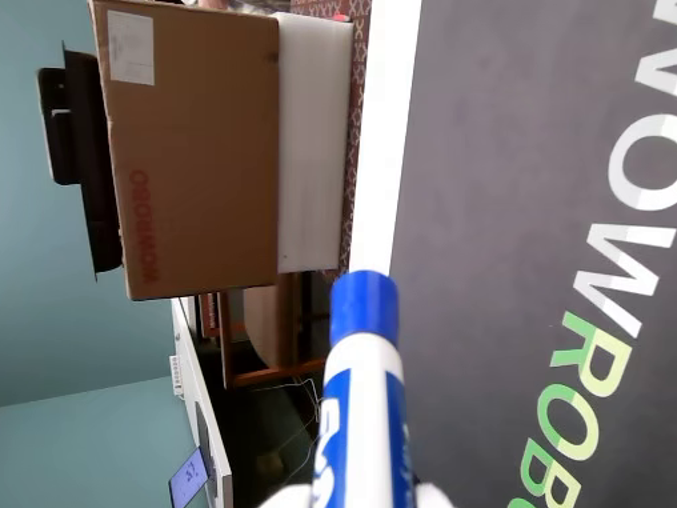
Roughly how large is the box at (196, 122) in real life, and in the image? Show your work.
True size ≈ 39.6 cm
Edges: (182, 7), (217, 291)
Size in pixels = √((217 - 182)² + (291 - 7)²) = 286 px
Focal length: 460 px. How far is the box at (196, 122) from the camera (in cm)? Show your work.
Depth = focal length × true size / size in pixels = 460 × 39.6 / 286 = 63.7 cm
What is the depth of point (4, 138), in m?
2.25
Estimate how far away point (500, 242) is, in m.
0.27
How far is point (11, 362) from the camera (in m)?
2.60
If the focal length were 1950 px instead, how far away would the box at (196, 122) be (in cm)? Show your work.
Depth = focal length × true size / size in pixels = 1950 × 39.6 / 286 = 270.0 cm
